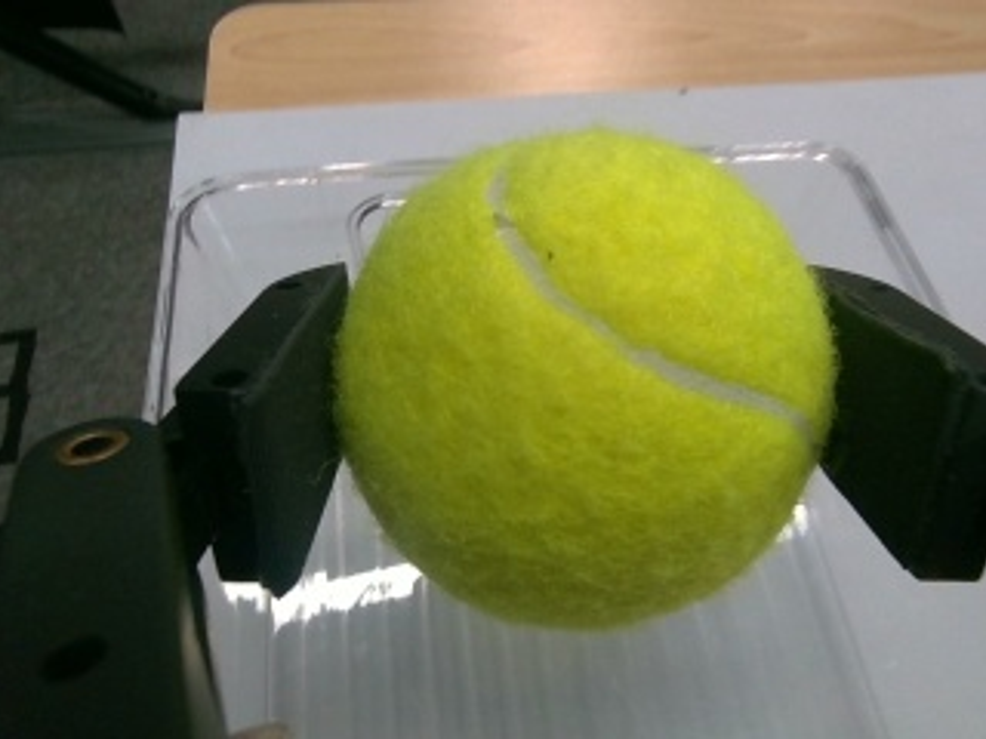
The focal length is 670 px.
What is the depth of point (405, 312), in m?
0.08
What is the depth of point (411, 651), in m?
0.17
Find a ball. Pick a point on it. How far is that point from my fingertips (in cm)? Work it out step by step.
Where the fingertips would meet: pixel (559, 340), depth ≈ 10.8 cm
Ball: pixel (586, 377), depth ≈ 7.4 cm
Forward = object depth - fingertip depth = 7.4 - 10.8 = -3.4 cm
Right of the fingertips ≈ 0.2 cm
Down from the fingertips ≈ 0.5 cm
Straight-line distance = sqrt(forward^2 + right^2 + down^2) = sqrt((-3.4)^2 + 0.2^2 + 0.5^2) = 3.4 cm
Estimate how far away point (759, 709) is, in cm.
16.8
